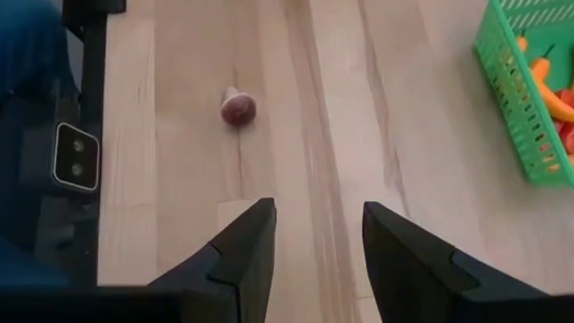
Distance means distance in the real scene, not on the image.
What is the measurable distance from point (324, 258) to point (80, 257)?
177mm

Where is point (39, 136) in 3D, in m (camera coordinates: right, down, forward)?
(-0.161, -0.016, 0.232)

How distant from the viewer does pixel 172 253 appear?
0.259 metres

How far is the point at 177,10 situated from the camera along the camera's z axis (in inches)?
12.43

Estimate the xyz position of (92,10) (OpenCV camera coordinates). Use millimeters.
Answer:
(-173, -135, 315)

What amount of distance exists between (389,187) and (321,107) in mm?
81

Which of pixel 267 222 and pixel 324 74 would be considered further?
pixel 324 74

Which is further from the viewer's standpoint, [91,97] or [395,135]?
[91,97]

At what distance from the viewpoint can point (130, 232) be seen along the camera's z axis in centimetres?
26.5

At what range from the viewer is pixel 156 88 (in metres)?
0.296

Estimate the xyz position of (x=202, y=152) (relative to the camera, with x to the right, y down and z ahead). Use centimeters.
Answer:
(-6.5, -0.7, 27.9)

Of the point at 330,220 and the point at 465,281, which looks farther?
the point at 330,220

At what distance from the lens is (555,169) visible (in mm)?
218

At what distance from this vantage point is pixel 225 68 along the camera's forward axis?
297 millimetres

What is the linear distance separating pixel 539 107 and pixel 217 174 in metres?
0.220

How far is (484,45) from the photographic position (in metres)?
0.270

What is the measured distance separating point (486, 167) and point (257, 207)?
228mm

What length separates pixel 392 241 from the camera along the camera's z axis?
8.3cm

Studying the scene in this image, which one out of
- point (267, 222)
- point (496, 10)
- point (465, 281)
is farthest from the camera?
point (496, 10)

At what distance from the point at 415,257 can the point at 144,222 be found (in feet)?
0.774

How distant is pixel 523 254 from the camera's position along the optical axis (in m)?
0.246

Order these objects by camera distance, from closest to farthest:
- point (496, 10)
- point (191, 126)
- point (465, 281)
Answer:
1. point (465, 281)
2. point (496, 10)
3. point (191, 126)

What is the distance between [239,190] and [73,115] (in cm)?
14.1
